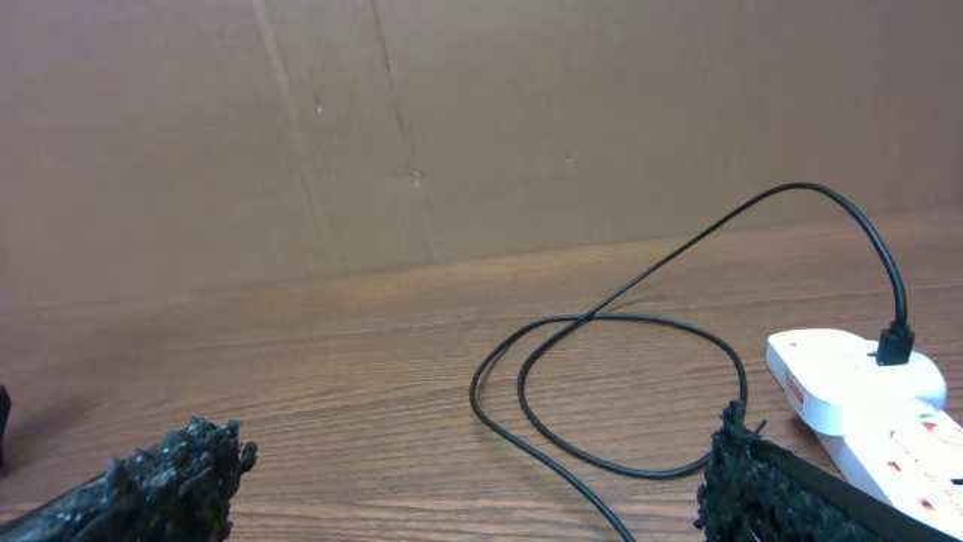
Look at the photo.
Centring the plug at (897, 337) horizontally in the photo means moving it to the left.
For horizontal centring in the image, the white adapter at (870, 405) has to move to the left.
